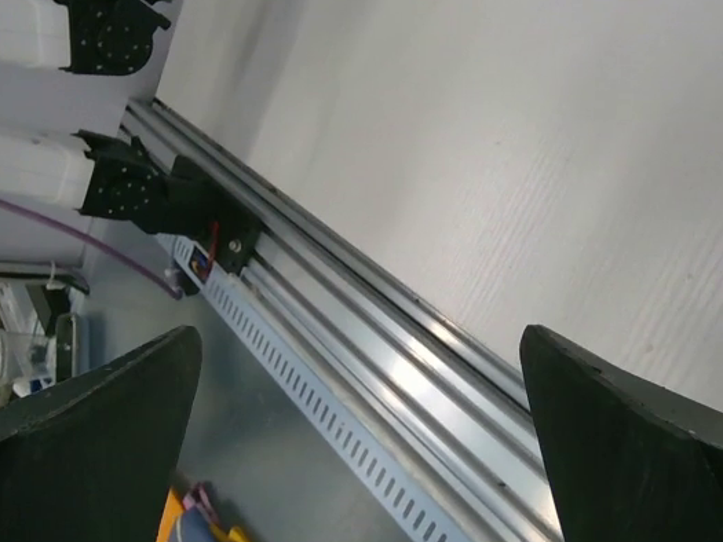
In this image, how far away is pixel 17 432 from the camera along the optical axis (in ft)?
0.253

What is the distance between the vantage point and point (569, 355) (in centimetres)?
11.7

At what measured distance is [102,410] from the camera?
0.095 m

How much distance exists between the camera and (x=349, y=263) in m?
0.464

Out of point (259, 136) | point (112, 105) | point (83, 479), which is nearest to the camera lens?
point (83, 479)

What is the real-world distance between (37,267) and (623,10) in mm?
854

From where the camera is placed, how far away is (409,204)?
420 mm

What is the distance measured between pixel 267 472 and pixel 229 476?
0.215ft

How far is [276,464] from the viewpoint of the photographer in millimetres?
515

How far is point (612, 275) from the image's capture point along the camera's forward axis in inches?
12.27

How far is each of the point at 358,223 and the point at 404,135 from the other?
8.3 cm

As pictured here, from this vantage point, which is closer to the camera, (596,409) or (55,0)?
(596,409)

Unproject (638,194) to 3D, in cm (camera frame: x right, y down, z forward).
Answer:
(15.8, -4.4, 30.2)

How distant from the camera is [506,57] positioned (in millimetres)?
365

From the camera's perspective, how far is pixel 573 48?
33.1 centimetres

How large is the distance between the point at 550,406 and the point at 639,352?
20.6 centimetres

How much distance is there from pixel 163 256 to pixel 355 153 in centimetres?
35.2

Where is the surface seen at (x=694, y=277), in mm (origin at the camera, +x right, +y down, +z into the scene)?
(178, 3, 281)

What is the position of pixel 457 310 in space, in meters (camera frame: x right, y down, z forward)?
(0.069, 0.028, 0.385)

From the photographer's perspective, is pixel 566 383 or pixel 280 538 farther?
pixel 280 538

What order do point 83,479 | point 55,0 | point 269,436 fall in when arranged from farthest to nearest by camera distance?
point 269,436 → point 55,0 → point 83,479

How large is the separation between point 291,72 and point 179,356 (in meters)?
0.454

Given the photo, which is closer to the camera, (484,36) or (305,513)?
(484,36)
